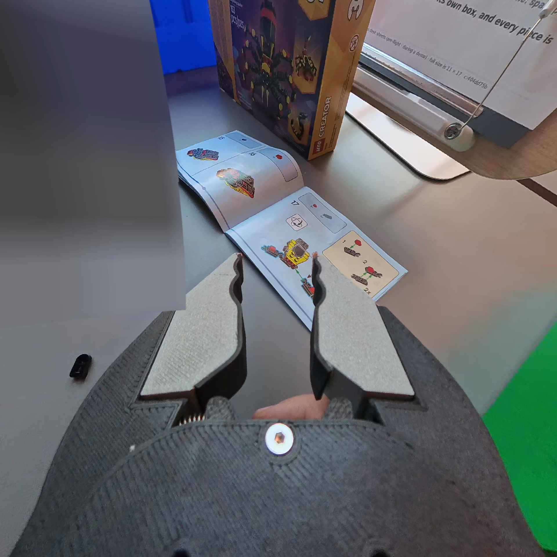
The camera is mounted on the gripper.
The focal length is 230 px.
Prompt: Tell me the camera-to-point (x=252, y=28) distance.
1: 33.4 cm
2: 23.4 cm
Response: 2

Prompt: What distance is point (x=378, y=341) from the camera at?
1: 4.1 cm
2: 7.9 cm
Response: 2

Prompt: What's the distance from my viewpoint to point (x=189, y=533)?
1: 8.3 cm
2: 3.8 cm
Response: 2

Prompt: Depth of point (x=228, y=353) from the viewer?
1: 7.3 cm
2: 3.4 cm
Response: 1

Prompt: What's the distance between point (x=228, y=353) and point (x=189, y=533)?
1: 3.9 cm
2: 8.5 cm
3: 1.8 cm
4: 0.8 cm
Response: 1

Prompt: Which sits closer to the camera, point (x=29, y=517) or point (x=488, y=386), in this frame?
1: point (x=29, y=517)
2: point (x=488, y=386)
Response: 1

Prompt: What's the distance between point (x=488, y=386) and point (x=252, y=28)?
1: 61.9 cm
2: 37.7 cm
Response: 2

